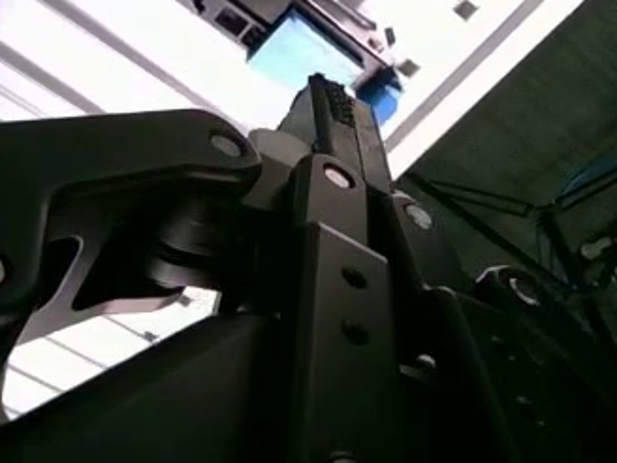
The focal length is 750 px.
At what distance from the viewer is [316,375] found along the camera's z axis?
78 mm

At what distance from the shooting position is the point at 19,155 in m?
0.088

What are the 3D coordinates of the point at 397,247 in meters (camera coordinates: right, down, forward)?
(0.013, 0.002, 0.112)

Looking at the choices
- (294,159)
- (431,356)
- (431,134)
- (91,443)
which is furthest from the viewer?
(431,134)

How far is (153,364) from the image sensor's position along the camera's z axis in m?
0.078

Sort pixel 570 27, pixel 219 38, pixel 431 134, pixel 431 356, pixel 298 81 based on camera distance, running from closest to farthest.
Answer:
pixel 431 356, pixel 298 81, pixel 219 38, pixel 431 134, pixel 570 27

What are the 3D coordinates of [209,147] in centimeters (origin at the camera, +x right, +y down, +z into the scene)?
(-1.5, -1.2, 10.9)

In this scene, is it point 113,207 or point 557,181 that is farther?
point 557,181

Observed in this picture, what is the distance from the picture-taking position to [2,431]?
6.5cm

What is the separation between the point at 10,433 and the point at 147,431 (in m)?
0.012

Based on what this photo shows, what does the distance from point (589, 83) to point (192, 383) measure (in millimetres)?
1329

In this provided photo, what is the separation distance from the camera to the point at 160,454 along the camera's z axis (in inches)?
2.69

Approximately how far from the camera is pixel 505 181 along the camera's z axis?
139.8 cm

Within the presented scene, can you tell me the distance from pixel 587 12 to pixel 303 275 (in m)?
1.252

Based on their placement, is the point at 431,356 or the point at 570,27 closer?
the point at 431,356

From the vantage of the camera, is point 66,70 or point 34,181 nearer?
point 34,181

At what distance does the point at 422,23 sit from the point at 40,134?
29.6cm

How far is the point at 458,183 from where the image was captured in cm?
139.6

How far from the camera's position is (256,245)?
0.113 metres

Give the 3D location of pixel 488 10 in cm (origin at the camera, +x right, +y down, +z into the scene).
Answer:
(8.7, -10.7, 35.7)

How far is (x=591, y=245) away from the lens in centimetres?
146.1

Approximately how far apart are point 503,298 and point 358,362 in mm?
37
